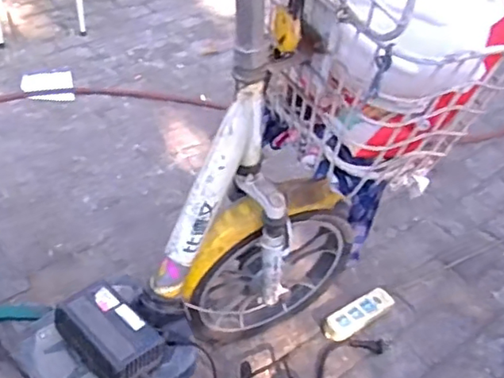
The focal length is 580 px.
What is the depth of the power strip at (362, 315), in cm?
132.5
